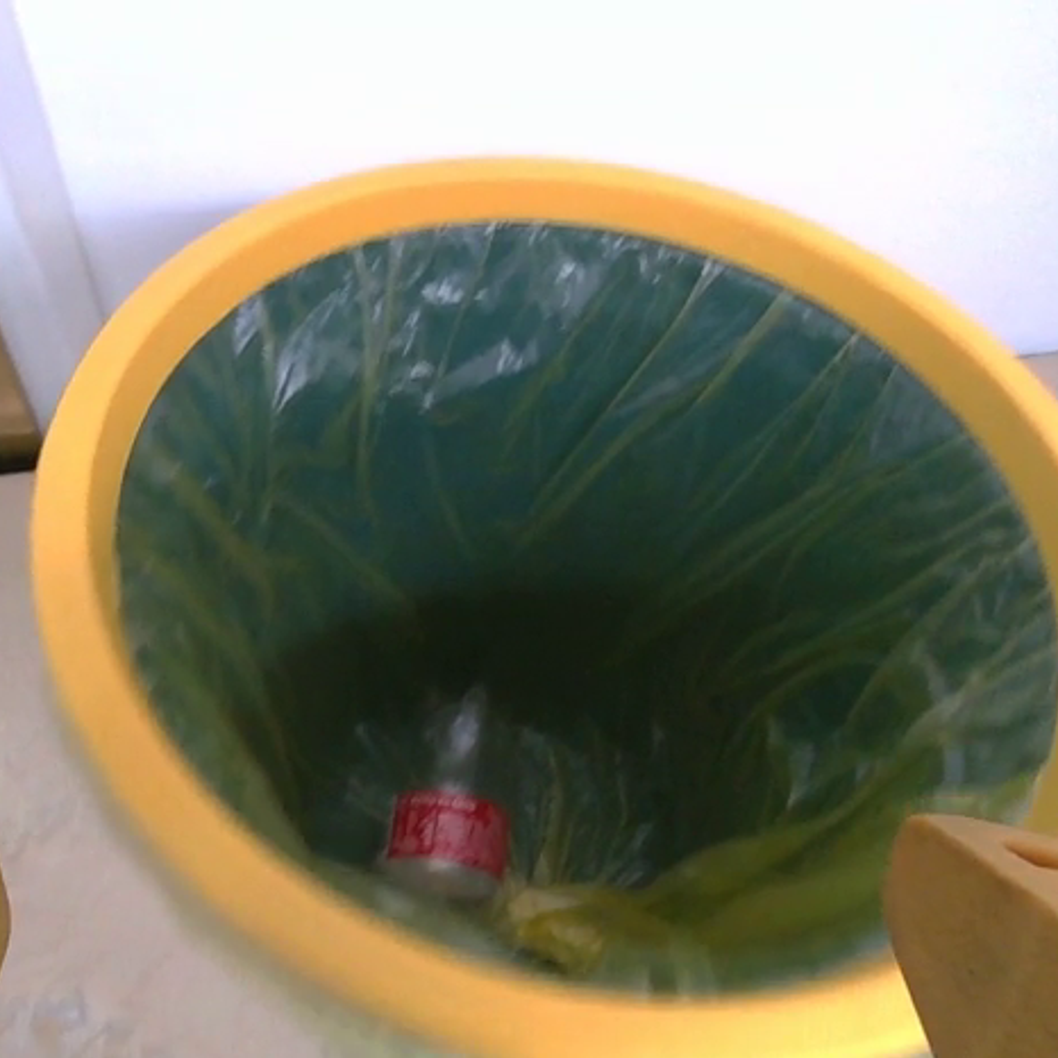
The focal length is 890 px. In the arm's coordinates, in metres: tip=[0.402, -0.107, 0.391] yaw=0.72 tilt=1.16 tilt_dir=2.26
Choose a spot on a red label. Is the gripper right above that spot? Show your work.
Red label: at (443, 832)
Spot straight below the gripper: (408, 1007)
Error right in the picture ~ 0.024 m
Error up in the picture ~ 0.124 m
Picture right, in the arm's axes = (cos(yaw), sin(yaw)) = (cos(0.72), sin(0.72)) = (0.752, 0.659)
Picture up, in the arm's axes = (-sin(yaw), cos(yaw)) = (-0.659, 0.752)
Move = error right * picture right + error up * picture up = 0.024 * (0.752, 0.659) + 0.124 * (-0.659, 0.752) = (-0.064, 0.109) m
Target = tip + move = (0.402, -0.107) + (-0.064, 0.109) = (0.338, 0.002) m
Distance to move = sqrt((-0.064)**2 + 0.109**2) = 0.126 m
Lined up (within 0.02 m)? 0.126 >= 0.02, so no
